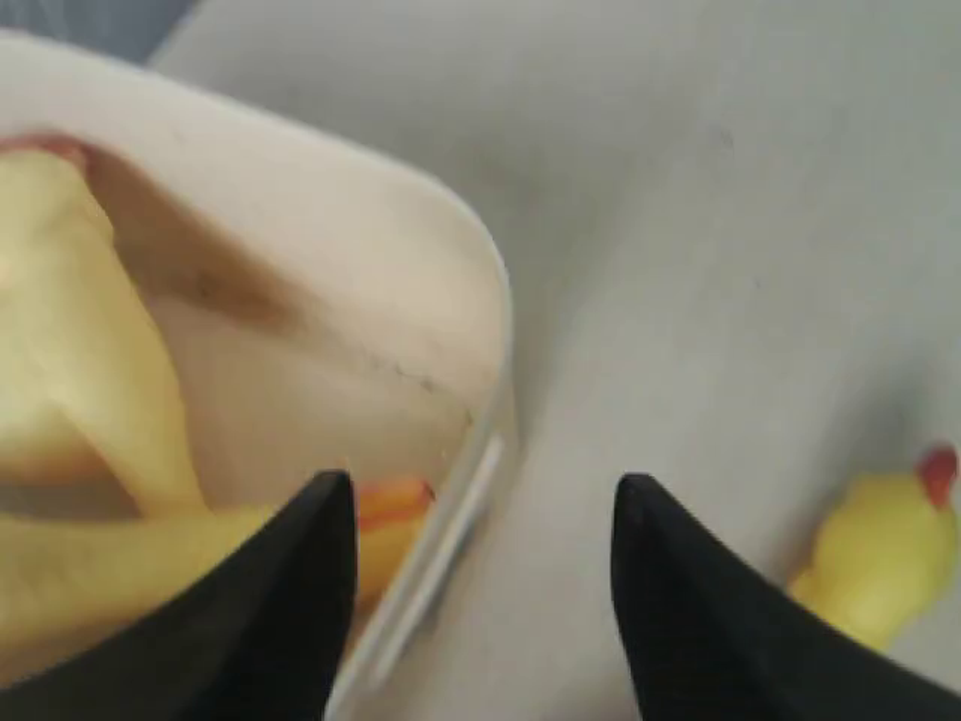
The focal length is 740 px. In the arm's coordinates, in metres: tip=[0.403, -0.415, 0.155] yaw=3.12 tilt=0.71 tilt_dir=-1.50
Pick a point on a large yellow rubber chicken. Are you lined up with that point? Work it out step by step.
Large yellow rubber chicken: at (886, 547)
Going straight down, the gripper lands at: (516, 566)
Error right in the picture ≈ 0.108 m
Error up in the picture ≈ 0.003 m
Picture right, in the arm's axes = (cos(yaw), sin(yaw)) = (cos(3.12), sin(3.12)) = (-1.000, 0.022)
Picture up, in the arm's axes = (-sin(yaw), cos(yaw)) = (-0.022, -1.000)
Move = error right · picture right + error up · picture up = 0.108 · (-1.000, 0.022) + 0.003 · (-0.022, -1.000) = (-0.108, -0.001) m
New position = tip + move = (0.403, -0.415) + (-0.108, -0.001) = (0.295, -0.416) m
Length of the move = √((-0.108)² + (-0.001)²) = 0.108 m
Lined up (within 0.02 m)? 0.108 ≥ 0.02, so no
